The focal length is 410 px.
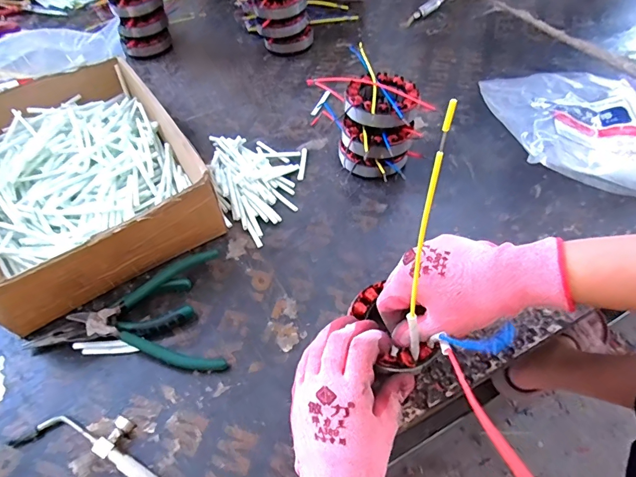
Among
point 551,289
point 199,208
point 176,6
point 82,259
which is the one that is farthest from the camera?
point 176,6

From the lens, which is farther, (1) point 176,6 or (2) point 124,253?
(1) point 176,6

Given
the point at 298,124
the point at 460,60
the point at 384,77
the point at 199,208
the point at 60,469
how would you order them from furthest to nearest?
the point at 460,60 > the point at 298,124 > the point at 384,77 > the point at 199,208 > the point at 60,469

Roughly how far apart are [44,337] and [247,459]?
0.233 metres

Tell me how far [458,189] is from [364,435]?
1.078 feet

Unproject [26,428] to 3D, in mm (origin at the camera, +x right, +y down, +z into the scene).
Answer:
(-253, 165, 352)

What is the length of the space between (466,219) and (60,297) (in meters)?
0.437

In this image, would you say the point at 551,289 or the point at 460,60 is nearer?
the point at 551,289

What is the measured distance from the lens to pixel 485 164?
0.533 metres

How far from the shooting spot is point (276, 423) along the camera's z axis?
0.347 m

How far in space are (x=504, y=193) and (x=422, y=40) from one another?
373 millimetres

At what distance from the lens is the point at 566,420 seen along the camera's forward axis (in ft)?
2.771

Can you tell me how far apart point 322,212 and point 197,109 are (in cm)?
29.7

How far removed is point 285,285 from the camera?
432 millimetres

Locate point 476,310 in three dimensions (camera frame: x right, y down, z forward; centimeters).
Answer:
(11.0, 5.0, 28.6)

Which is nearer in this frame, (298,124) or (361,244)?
(361,244)

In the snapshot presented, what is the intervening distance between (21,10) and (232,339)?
0.913 metres

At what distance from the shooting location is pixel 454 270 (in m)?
0.295

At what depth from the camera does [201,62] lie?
2.343 feet

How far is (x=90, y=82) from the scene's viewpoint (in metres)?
0.577

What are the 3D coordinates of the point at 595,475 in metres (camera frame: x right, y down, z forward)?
(0.531, 0.455, 0.789)

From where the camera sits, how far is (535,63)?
0.650 meters

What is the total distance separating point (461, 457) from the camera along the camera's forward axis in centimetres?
82.0
